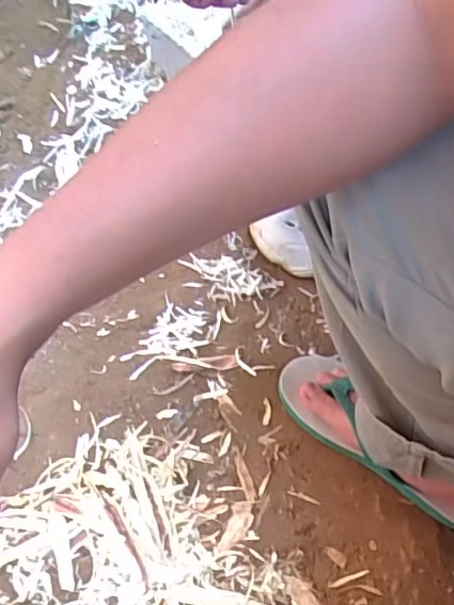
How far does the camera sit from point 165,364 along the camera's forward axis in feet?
2.288

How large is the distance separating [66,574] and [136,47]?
879 mm

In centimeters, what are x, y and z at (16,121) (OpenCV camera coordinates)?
(-36.1, -31.0, 106.9)

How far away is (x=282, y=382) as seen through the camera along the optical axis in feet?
2.225

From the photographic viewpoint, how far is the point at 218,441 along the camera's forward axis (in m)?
0.657

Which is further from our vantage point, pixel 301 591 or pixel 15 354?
pixel 301 591

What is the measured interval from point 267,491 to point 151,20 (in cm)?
73.5

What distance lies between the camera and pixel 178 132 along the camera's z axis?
265 millimetres

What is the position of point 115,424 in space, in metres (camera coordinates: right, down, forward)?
(-0.123, 0.135, 0.664)

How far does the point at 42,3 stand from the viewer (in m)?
1.340

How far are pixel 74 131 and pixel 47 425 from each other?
53.5 centimetres

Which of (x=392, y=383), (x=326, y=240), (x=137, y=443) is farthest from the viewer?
(x=137, y=443)

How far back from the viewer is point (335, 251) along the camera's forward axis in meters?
0.378

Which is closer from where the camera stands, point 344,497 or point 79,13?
point 344,497

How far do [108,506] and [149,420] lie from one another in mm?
101

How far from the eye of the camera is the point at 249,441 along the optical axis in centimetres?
65.6

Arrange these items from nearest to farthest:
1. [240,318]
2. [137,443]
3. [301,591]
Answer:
[301,591], [137,443], [240,318]

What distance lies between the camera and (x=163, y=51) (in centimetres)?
97.7

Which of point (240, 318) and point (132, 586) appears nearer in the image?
point (132, 586)

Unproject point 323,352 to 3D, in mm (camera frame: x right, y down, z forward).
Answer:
(115, 61, 723)

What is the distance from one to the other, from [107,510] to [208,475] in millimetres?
111

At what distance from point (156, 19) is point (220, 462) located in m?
0.693

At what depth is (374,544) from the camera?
0.598m
